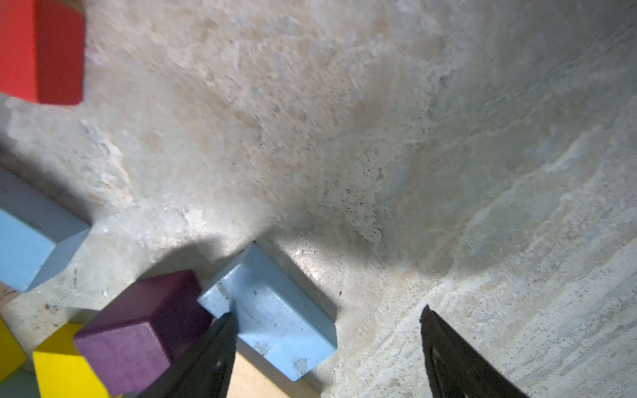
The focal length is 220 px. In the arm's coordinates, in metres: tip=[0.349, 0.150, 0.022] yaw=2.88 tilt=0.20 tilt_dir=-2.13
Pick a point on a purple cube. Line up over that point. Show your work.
Purple cube: pixel (149, 325)
Where the gripper would land: (323, 293)
Offset right in the image ≈ -0.062 m
Offset up in the image ≈ 0.012 m, ignoring height (the point only appears below the landing spot because of the viewpoint)
Image right, in the arm's axes = (cos(yaw), sin(yaw)) = (cos(2.88), sin(2.88)) = (-0.966, 0.259)
Image up, in the arm's axes = (-sin(yaw), cos(yaw)) = (-0.259, -0.966)
Move = offset right × image right + offset up × image up = -0.062 × (-0.966, 0.259) + 0.012 × (-0.259, -0.966) = (0.057, -0.028) m
Goal = tip + move = (0.349, 0.150) + (0.057, -0.028) = (0.406, 0.122) m
Length of the move = √(0.057² + (-0.028)²) = 0.064 m
Lined up before the move (within 0.02 m)? 0.064 ≥ 0.02, so no
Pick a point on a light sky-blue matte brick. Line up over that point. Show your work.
Light sky-blue matte brick: pixel (286, 328)
Where the gripper would land: (323, 293)
Offset right in the image ≈ -0.017 m
Offset up in the image ≈ -0.006 m
Image right, in the arm's axes = (cos(yaw), sin(yaw)) = (cos(2.88), sin(2.88)) = (-0.966, 0.259)
Image up, in the arm's axes = (-sin(yaw), cos(yaw)) = (-0.259, -0.966)
Move = offset right × image right + offset up × image up = -0.017 × (-0.966, 0.259) + (-0.006) × (-0.259, -0.966) = (0.018, 0.001) m
Goal = tip + move = (0.349, 0.150) + (0.018, 0.001) = (0.367, 0.151) m
Length of the move = √(0.018² + 0.001²) = 0.018 m
Lined up before the move (within 0.02 m)? 0.018 < 0.02, so yes
